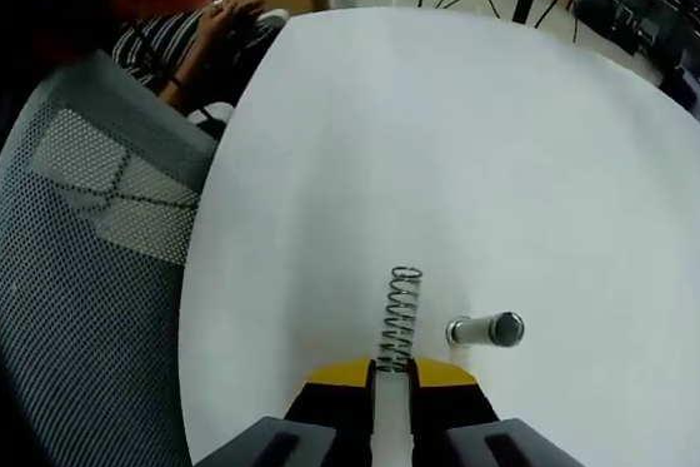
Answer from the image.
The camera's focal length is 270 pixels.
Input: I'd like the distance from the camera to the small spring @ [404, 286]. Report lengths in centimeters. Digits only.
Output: 13.5
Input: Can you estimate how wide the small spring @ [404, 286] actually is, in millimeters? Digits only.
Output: 16
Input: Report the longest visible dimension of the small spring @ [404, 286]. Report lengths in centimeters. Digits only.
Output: 5.4
